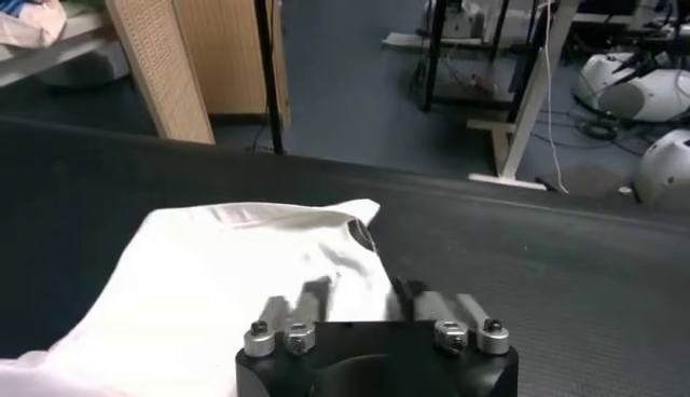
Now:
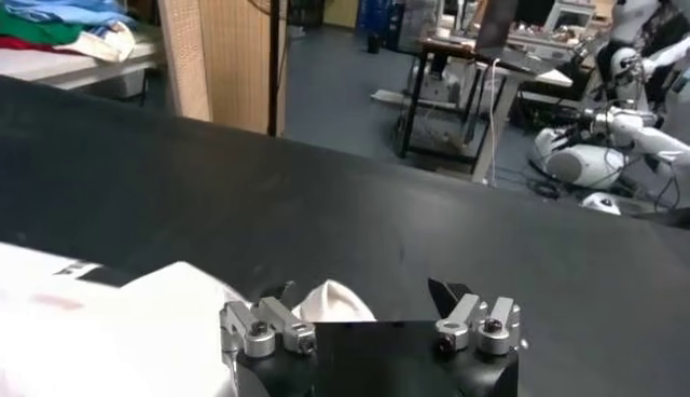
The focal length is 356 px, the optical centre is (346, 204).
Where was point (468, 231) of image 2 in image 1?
[665, 359]
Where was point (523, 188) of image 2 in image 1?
[571, 131]
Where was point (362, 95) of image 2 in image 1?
[372, 41]
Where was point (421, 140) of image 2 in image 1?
[446, 88]
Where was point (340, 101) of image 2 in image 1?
[349, 53]
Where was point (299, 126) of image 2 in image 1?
[306, 88]
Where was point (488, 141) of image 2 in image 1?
[539, 85]
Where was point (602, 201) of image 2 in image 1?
[685, 142]
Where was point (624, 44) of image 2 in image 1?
out of view
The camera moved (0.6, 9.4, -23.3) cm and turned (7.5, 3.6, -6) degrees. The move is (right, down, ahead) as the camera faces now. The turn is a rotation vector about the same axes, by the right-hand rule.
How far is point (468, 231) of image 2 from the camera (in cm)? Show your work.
In image 1: (665, 359)
Lens distortion: small
Corrected for the turn = (665, 359) rotated by (-7.5, -3.6, 6) degrees = (628, 441)
Shift in y = 441 - 231 = 210 px
Pixels from centre = 441 - 204 = 237 px
Depth = (focal length * move down - pixels from centre * move ahead) / shift = (356 * 9.4 - 237 * (-23.3)) / 210 = (3346.4 - (-5522.1)) / 210 = 8868.5 / 210 = 42.2 cm
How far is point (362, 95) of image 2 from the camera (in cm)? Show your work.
In image 1: (372, 41)
Lens distortion: small
Corrected for the turn = (372, 41) rotated by (-7.5, -3.6, 6) degrees = (363, 97)
Shift in y = 97 - 95 = 2 px, too small to triangulate
Depth ~ 361.8 cm
